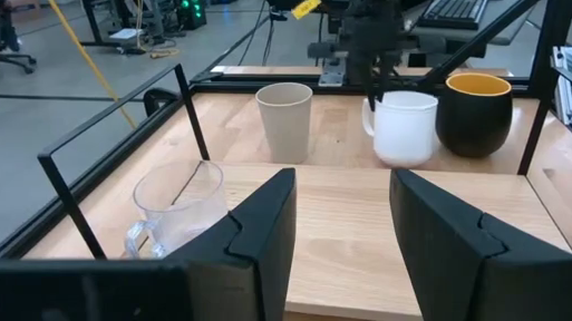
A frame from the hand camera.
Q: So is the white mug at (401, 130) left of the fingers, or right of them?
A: Right.
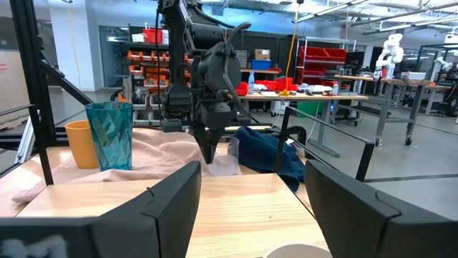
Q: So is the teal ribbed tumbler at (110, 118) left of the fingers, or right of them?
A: Left.
